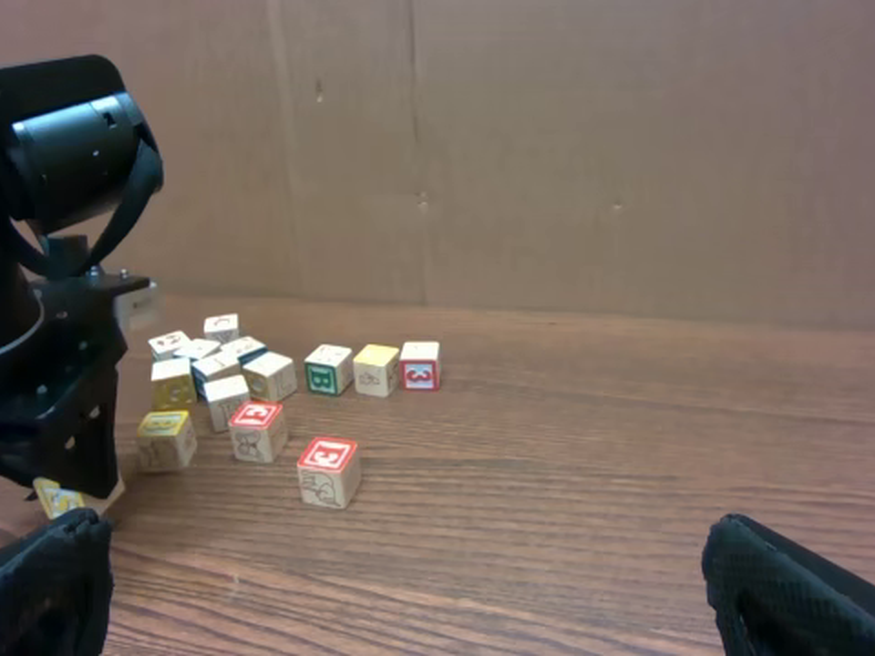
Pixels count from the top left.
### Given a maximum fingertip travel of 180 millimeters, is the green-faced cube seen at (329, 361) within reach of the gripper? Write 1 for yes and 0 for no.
0

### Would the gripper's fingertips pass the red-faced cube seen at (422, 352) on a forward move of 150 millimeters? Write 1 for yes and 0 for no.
0

